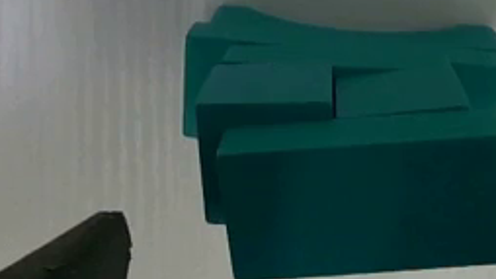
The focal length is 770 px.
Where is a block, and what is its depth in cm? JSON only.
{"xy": [377, 192], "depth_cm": 13.1}
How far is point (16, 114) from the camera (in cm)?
21.7
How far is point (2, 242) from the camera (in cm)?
23.3
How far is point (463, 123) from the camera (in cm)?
13.4
